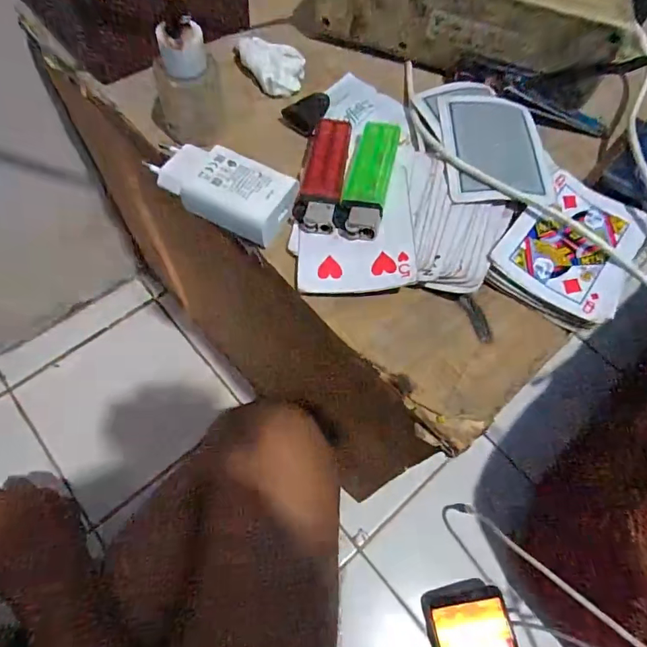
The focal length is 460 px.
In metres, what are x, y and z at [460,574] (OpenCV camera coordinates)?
(0.147, 0.268, 0.490)

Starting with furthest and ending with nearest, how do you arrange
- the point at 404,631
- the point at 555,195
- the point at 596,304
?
the point at 404,631 → the point at 555,195 → the point at 596,304

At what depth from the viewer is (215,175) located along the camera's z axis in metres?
0.25

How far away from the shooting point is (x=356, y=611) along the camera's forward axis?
0.47 m

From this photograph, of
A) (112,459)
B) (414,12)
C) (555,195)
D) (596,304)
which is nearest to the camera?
(596,304)

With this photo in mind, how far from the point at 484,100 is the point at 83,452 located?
51.5 centimetres

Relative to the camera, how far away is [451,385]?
0.23 m

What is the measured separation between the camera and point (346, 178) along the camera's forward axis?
261 mm

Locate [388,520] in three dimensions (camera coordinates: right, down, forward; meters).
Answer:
(0.072, 0.218, 0.507)

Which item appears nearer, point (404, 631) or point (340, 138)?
point (340, 138)

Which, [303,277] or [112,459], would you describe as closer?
[303,277]

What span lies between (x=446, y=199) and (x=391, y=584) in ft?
1.34

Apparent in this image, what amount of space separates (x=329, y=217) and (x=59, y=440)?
447 mm

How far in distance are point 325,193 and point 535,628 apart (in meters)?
0.49

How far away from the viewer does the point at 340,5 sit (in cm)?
31.3

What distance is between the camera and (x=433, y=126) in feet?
0.93

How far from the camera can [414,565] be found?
0.49 metres

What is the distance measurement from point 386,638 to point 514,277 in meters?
0.41

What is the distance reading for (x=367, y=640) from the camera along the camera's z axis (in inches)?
18.11

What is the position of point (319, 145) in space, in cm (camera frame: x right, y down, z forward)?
(-0.3, -10.5, 26.9)

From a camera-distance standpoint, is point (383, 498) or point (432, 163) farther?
point (383, 498)

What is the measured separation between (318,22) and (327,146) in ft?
0.41

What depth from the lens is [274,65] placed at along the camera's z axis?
12.14 inches
